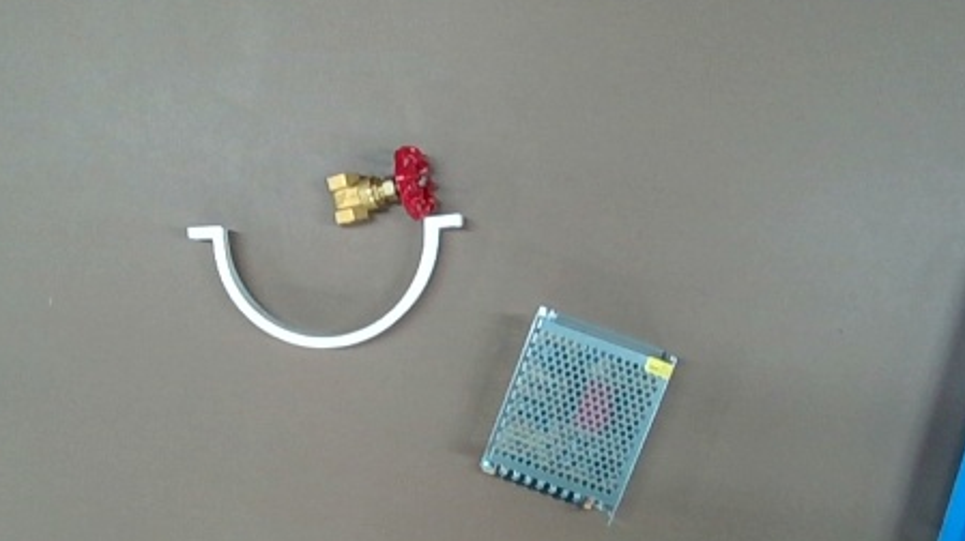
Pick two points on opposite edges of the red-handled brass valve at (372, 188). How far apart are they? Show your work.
Real size ≈ 7.0 cm
Edges: (333, 195), (431, 180)
Size in pixels = √((431 − 333)² + (195 − 180)²) = 99 px
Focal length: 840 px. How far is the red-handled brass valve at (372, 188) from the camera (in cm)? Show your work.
Depth = focal length × real size ÷ size in pixels = 840 × 7.0 ÷ 99 = 59.4 cm
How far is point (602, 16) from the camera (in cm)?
58.4
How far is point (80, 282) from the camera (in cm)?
63.4
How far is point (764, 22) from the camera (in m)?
0.577
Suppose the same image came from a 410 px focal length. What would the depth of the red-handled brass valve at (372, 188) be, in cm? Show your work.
Depth = focal length × real size ÷ size in pixels = 410 × 7.0 ÷ 99 = 29.0 cm
